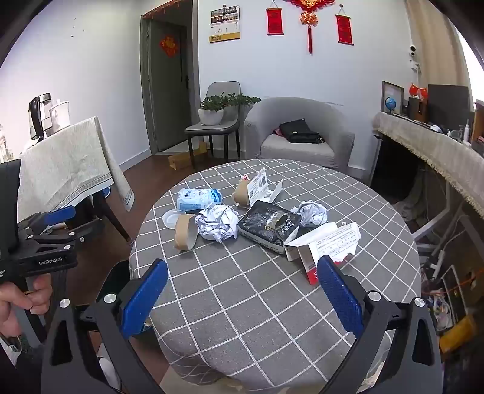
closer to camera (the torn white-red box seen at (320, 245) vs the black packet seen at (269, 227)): the torn white-red box
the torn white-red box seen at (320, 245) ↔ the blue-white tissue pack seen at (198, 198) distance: 0.197 m
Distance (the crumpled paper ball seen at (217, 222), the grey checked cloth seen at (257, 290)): 0.100 m
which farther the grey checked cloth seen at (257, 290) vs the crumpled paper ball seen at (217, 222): the crumpled paper ball
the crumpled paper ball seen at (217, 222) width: 0.056 m
